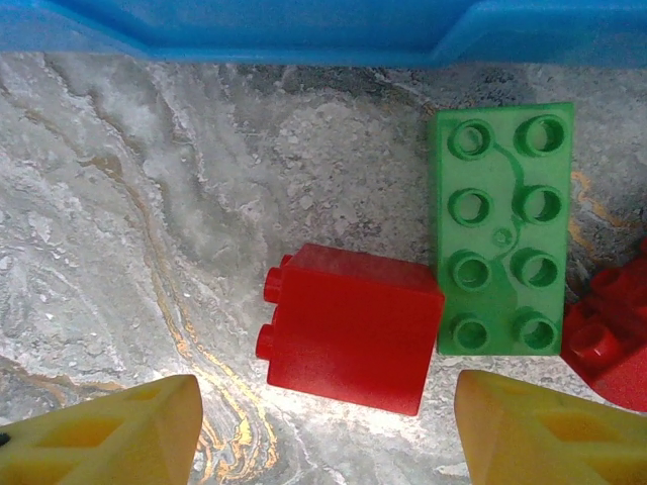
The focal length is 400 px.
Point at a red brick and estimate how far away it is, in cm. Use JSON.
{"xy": [349, 327], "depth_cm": 9.4}
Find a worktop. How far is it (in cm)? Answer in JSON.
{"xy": [132, 202], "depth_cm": 12.8}
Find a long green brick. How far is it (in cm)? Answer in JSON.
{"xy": [502, 227], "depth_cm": 9.7}
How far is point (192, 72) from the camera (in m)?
0.118
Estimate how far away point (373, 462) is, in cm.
13.5
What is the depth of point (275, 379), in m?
0.099
